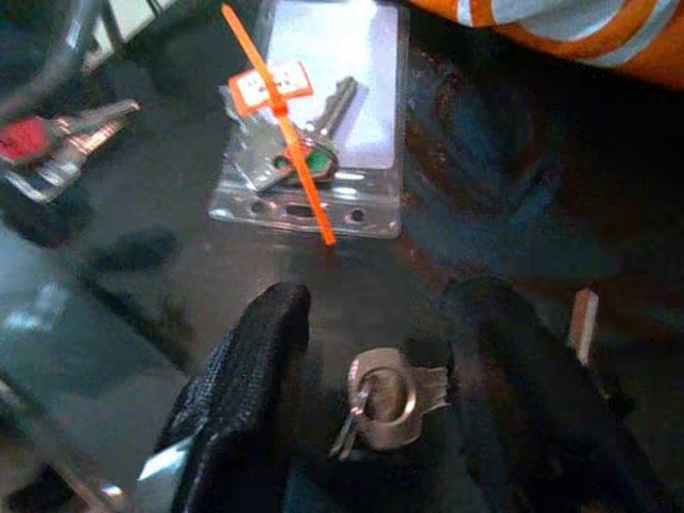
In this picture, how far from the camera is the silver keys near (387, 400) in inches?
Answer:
4.6 inches.
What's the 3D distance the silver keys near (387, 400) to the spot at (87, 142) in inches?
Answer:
5.3 inches.
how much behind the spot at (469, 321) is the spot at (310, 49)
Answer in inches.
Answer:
2.9 inches.
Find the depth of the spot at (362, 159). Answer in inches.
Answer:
5.6 inches.
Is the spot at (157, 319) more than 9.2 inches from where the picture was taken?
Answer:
No.
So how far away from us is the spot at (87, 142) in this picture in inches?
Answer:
6.0 inches.
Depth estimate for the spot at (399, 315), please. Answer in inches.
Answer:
5.1 inches.
